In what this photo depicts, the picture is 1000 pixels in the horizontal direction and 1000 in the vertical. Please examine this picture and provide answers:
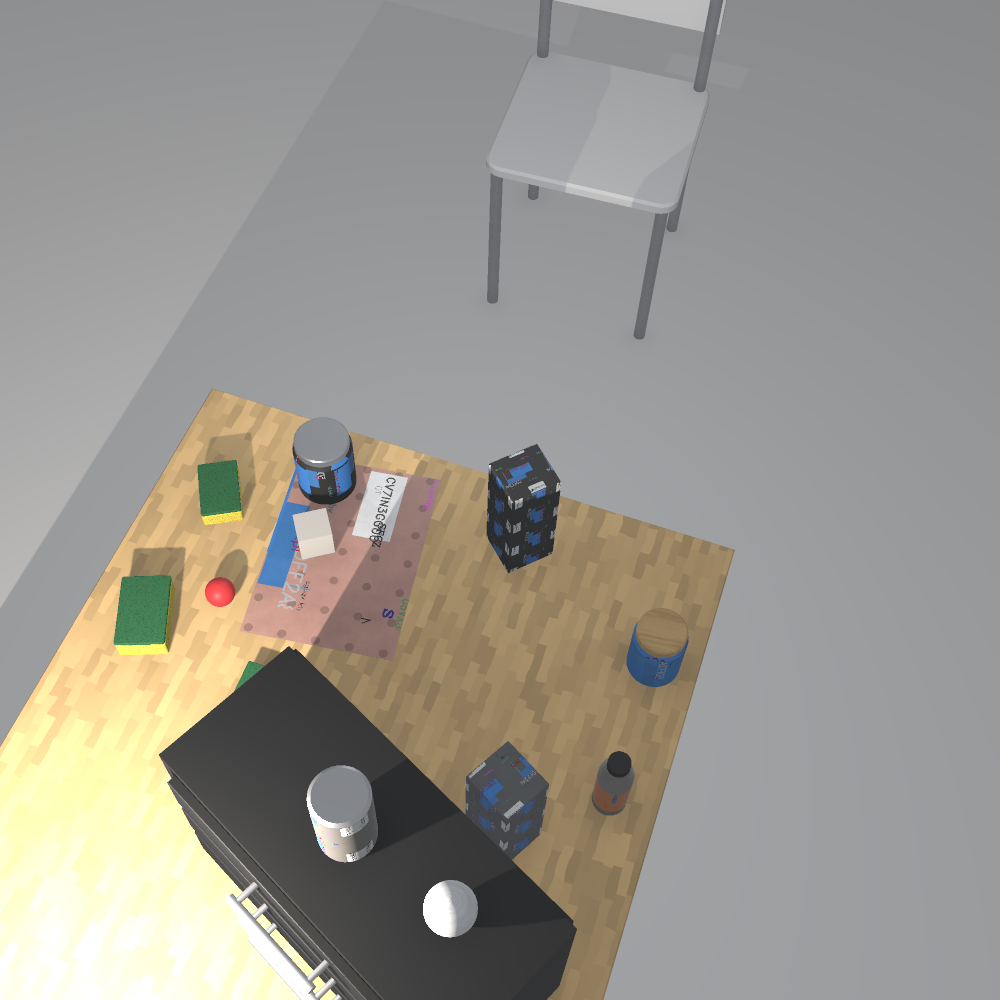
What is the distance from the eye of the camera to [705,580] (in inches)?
74.91

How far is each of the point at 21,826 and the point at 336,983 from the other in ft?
1.665

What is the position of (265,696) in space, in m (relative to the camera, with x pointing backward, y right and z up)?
(-1.484, -0.270, -0.226)

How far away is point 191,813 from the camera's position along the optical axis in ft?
4.798

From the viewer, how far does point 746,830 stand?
253.9 cm

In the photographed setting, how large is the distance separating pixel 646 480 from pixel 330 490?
3.970ft

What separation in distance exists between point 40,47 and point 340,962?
3.178m

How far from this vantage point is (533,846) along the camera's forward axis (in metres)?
1.684

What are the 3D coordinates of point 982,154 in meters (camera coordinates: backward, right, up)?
(-3.580, 1.340, 0.960)

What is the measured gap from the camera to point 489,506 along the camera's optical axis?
185.0 centimetres

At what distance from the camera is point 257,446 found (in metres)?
2.008

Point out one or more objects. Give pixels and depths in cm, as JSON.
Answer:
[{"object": "sponge", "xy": [220, 492], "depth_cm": 192.4}, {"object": "jar", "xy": [657, 647], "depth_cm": 172.3}]

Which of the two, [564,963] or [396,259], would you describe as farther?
[396,259]

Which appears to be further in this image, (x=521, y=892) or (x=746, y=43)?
(x=746, y=43)

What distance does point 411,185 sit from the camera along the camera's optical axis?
3455mm

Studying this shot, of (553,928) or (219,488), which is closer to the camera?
(553,928)

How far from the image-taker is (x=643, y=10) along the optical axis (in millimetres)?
2879

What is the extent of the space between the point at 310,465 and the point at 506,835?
2.034 feet
